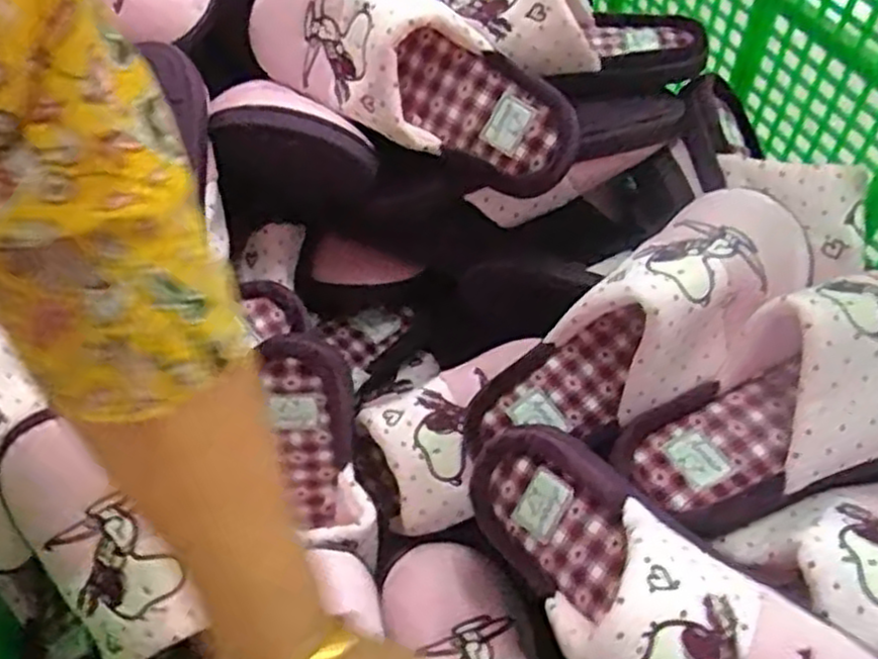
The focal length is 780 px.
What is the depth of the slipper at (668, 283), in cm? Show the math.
Edge pixels: (608, 418), (809, 245)
Real size across the view: about 15.8 cm
Size in the image = sqrt((809 - 608)^2 + (418 - 245)^2) = 265 px
Depth = focal length * real size / size in the image = 780 * 15.8 / 265 = 46.5 cm
